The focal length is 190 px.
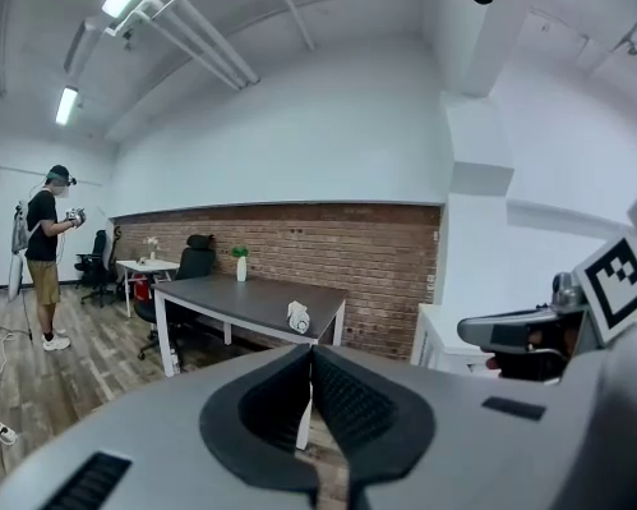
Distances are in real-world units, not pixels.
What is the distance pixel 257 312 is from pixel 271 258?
852 mm

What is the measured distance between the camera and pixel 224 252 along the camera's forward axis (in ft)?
6.098

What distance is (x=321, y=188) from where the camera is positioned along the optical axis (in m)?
1.398

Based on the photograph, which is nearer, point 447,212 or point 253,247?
point 447,212

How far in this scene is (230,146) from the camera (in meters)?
1.658

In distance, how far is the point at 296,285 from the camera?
1.508 metres

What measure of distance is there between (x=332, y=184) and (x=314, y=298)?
821mm

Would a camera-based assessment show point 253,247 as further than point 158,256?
No

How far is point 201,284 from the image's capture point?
1.276m

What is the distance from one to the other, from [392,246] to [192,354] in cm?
200.9

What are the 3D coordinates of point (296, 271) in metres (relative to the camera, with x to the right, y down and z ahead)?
(-0.182, 0.141, 1.614)

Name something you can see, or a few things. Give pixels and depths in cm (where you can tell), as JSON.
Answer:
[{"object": "person", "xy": [51, 256]}, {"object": "dark table", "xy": [247, 297], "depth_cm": 109.4}]

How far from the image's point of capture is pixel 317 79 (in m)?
1.382

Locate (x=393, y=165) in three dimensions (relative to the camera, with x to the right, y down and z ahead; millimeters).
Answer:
(534, -625, 1241)

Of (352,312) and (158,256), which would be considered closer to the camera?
(352,312)

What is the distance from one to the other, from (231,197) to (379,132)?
4.528ft

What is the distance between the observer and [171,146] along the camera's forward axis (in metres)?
1.988

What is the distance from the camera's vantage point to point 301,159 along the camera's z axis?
4.714ft
